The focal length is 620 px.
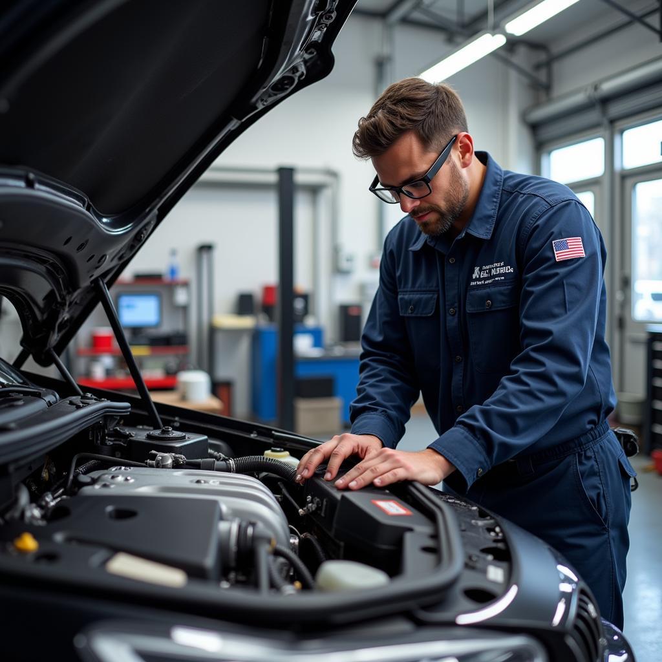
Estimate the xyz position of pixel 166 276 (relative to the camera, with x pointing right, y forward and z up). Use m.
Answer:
(-1.70, 6.37, 0.57)

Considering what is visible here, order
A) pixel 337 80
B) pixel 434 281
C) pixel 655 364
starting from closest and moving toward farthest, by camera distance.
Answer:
pixel 434 281 < pixel 655 364 < pixel 337 80

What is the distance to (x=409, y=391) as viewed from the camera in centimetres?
156

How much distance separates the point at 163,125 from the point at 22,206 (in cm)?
39

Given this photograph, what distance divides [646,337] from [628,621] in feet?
13.4

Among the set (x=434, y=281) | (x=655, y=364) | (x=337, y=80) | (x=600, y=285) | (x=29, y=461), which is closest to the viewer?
(x=29, y=461)

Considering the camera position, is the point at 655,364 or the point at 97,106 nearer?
the point at 97,106

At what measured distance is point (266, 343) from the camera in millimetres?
6199

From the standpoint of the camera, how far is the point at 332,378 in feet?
18.9

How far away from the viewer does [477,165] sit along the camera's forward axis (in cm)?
147

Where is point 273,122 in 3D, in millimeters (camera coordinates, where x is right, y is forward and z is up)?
(-621, 6676, 2262)

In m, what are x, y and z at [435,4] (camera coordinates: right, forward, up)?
(1.13, 6.64, 3.53)

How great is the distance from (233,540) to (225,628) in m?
0.26

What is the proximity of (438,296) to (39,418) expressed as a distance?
2.97 ft

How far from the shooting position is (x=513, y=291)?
1331mm

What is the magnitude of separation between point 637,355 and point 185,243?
15.6 ft

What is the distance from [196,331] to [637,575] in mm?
4769

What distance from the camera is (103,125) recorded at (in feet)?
3.53

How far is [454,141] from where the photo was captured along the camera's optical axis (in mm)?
1342

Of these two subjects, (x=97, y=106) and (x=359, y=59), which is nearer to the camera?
(x=97, y=106)

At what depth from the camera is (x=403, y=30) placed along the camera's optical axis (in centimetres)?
705

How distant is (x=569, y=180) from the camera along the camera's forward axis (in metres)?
6.92

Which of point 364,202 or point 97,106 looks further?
point 364,202
